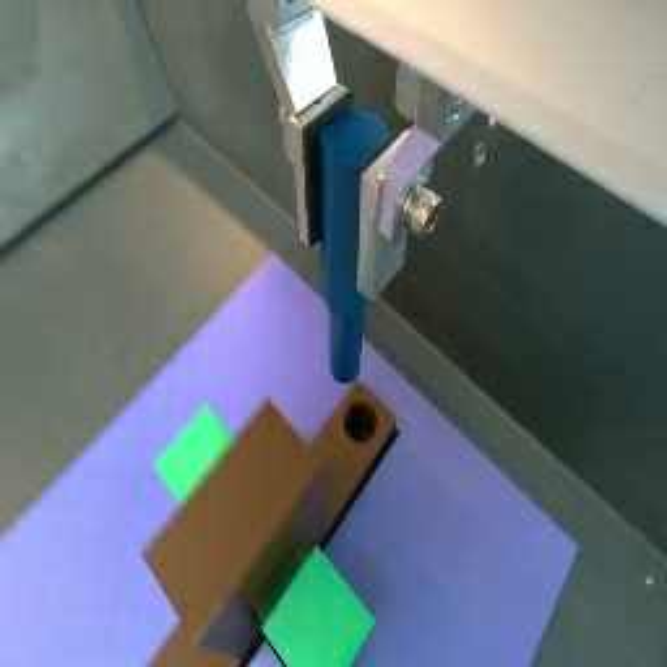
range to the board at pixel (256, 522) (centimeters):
14.0
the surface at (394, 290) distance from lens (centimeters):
33.2
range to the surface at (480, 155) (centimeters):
24.9
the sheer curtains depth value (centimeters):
Not in frame.
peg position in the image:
(347, 241)
